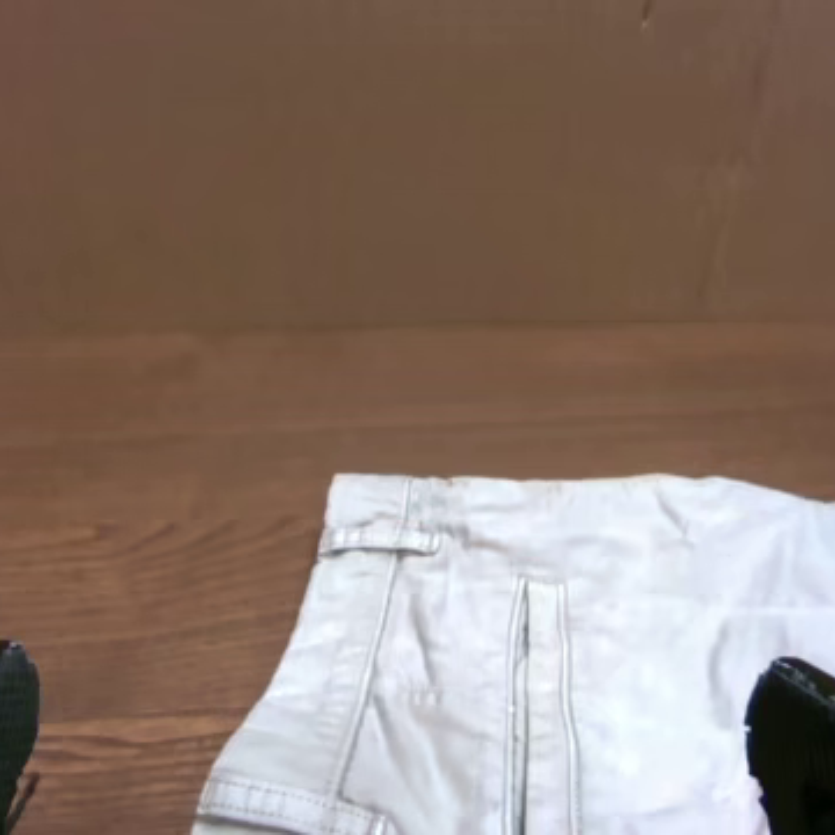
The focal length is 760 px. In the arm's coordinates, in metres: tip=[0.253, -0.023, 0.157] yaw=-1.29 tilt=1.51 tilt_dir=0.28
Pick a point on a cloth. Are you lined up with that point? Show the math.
Cloth: at (548, 622)
Going straight down, the gripper lands: below the image
Gap right in the image ≈ 0.073 m
Gap up in the image ≈ 0.179 m
Image right, in the arm's axes = (cos(yaw), sin(yaw)) = (cos(-1.29), sin(-1.29)) = (0.277, -0.961)
Image up, in the arm's axes = (-sin(yaw), cos(yaw)) = (0.961, 0.277)
Move = gap right * image right + gap up * image up = 0.073 * (0.277, -0.961) + 0.179 * (0.961, 0.277) = (0.192, -0.021) m
New position = tip + move = (0.253, -0.023) + (0.192, -0.021) = (0.445, -0.044) m
Distance to move = sqrt(0.192^2 + (-0.021)^2) = 0.193 m
Lined up (within 0.02 m)? 0.193 >= 0.02, so no
